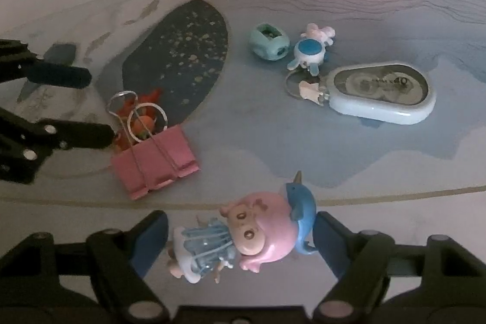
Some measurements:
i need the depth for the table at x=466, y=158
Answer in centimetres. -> 18.1 centimetres
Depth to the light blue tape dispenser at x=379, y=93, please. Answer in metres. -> 0.205 metres
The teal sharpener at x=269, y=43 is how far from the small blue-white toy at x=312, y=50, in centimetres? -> 3.3 centimetres
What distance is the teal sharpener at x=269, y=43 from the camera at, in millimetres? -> 240 millimetres
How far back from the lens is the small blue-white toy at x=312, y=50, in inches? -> 9.1 inches
